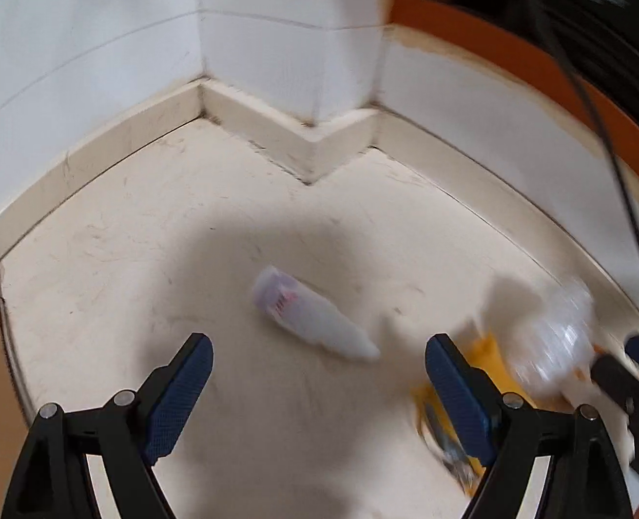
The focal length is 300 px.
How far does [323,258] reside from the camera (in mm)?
188

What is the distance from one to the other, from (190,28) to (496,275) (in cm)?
33.6

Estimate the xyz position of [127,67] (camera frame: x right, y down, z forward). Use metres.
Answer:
(-0.166, -0.168, 0.182)

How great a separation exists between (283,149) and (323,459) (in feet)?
0.686

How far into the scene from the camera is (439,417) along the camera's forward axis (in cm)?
12.8

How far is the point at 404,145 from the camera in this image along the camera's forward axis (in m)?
0.236

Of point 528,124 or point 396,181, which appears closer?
point 528,124

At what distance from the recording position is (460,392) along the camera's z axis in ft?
0.262

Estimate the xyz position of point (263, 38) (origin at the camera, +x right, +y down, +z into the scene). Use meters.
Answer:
(-0.041, -0.162, 0.174)

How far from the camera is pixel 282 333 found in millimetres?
159

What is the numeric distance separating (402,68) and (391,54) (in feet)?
0.049

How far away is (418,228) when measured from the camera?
0.209 meters

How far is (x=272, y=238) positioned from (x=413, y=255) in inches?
3.71

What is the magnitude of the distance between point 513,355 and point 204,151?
0.276 meters

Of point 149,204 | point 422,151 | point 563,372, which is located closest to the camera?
point 563,372

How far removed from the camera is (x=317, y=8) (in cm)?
13.4

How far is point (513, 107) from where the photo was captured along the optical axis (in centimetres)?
15.2

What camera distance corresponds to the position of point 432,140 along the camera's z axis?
0.215 metres

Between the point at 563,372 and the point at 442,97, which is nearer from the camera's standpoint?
the point at 563,372

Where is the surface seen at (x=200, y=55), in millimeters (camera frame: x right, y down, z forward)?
(-116, -201, 229)

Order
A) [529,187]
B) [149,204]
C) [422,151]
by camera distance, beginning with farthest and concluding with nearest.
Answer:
1. [422,151]
2. [149,204]
3. [529,187]

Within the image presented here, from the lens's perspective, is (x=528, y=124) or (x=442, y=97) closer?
(x=528, y=124)

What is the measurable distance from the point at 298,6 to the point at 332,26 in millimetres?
27
